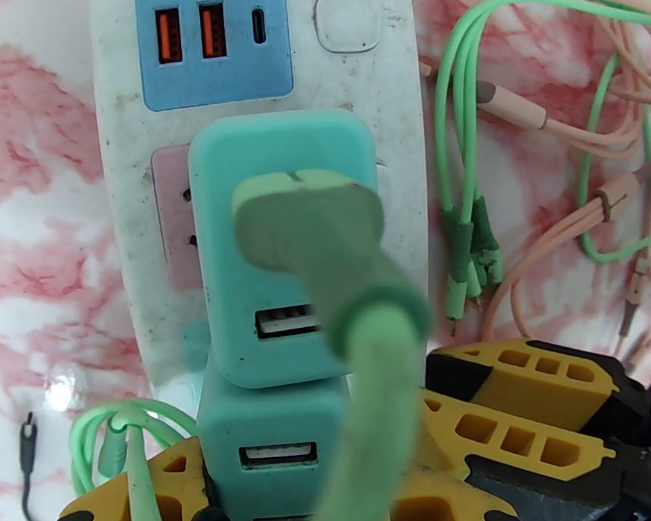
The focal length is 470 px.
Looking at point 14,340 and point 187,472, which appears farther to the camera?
point 14,340

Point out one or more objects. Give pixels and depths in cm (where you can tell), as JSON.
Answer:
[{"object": "thick green cable", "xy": [368, 404]}, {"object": "blue panel", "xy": [212, 31], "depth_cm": 9.1}, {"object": "held teal plug", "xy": [271, 425], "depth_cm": 7.0}]

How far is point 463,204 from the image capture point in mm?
142

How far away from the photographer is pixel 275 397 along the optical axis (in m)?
0.071

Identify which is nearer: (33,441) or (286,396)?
(286,396)

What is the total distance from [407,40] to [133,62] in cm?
6.4

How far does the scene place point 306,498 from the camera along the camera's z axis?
2.93 inches

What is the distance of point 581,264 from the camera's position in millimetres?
177

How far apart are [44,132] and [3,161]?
0.017 m

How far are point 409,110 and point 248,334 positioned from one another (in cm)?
6.9

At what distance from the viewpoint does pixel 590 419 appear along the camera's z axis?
0.120 metres

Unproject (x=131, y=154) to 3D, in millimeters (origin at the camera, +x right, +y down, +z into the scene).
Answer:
(-42, -23, 95)

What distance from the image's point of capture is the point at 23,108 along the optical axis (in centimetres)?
10.9

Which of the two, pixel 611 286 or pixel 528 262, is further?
pixel 611 286

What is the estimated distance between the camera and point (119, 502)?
0.211 ft

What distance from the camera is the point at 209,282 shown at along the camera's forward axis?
0.066 meters

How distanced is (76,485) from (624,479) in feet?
0.585

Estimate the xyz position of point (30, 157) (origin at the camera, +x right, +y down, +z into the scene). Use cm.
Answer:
(-8.5, -2.9, 11.4)
